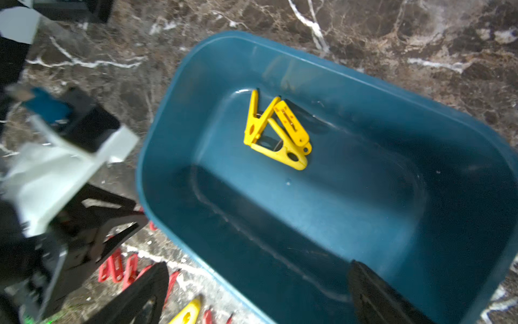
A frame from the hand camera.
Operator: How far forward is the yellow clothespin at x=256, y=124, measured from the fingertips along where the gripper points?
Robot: 125 mm
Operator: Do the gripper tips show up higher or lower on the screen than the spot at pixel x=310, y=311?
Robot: Higher
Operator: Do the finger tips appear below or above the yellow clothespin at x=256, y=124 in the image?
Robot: Below
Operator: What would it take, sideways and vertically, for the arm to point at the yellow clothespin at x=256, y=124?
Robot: Left: 1 mm, up: 40 mm
